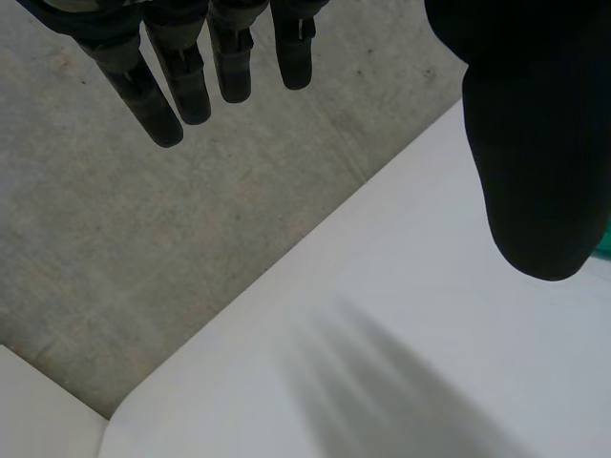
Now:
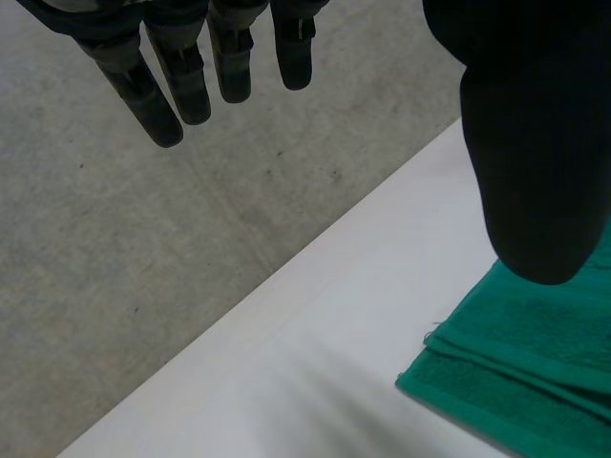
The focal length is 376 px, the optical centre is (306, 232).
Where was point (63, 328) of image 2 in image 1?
[173, 233]
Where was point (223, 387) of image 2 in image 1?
[337, 278]
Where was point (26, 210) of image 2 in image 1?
[132, 117]
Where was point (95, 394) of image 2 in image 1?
[206, 296]
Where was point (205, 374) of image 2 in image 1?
[313, 271]
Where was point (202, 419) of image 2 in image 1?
[322, 304]
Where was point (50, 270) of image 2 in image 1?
[157, 177]
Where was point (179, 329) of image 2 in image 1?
[277, 237]
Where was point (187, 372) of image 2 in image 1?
[292, 272]
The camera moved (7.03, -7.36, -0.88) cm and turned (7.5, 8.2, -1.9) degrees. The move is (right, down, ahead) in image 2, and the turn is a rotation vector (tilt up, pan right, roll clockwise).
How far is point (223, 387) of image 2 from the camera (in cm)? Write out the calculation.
Match in image 1: (337, 278)
Lens distortion: small
Without the rotation = (337, 278) rotated by (-7.5, -8.2, 1.9) degrees = (281, 329)
Shift in x = 281 − 223 = 58 px
Pixels from centre = 281 − 306 = -25 px
Depth = (focal length × move right − pixels from centre × move ahead) / shift = (376 × 7.03 − (-25) × (-0.88)) / 58 = (2643.28 − 22) / 58 = 2621.28 / 58 = 45.2 cm
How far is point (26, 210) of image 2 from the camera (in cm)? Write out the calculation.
Match in image 1: (132, 117)
Lens distortion: small
Without the rotation = (132, 117) rotated by (-7.5, -8.2, 1.9) degrees = (72, 155)
Shift in y = 155 − 210 = -55 px
Pixels from centre = 155 − 232 = -77 px
Depth = (focal length × move down − pixels from centre × move ahead) / shift = (376 × (-7.36) − (-77) × (-0.88)) / (-55) = (-2767.36 − 67.76) / (-55) = -2835.12 / (-55) = 51.5 cm
